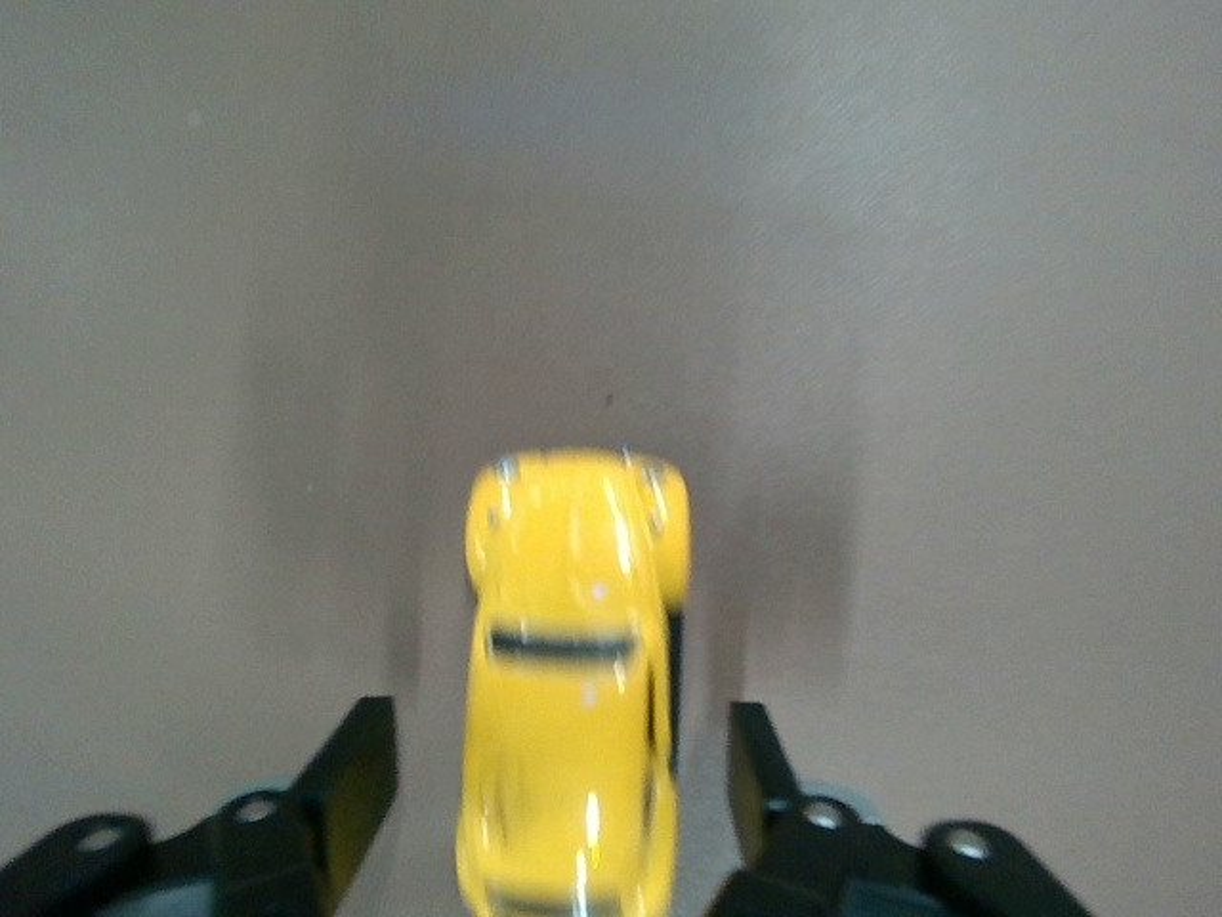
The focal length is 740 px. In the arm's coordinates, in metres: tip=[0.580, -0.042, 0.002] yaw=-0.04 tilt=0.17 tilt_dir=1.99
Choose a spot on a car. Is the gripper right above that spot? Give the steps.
Car: at (571, 667)
Going straight down, the gripper lands at: (567, 730)
Error right in the image ≈ 0.005 m
Error up in the image ≈ 0.021 m
Image right, in the arm's axes = (cos(yaw), sin(yaw)) = (cos(-0.04), sin(-0.04)) = (0.999, -0.040)
Image up, in the arm's axes = (-sin(yaw), cos(yaw)) = (0.040, 0.999)
Move = error right × image right + error up × image up = 0.005 × (0.999, -0.040) + 0.021 × (0.040, 0.999) = (0.006, 0.021) m
New position = tip + move = (0.580, -0.042) + (0.006, 0.021) = (0.586, -0.021) m
Distance to move = √(0.006² + 0.021²) = 0.022 m
Lined up (within 0.02 m)? 0.022 ≥ 0.02, so no
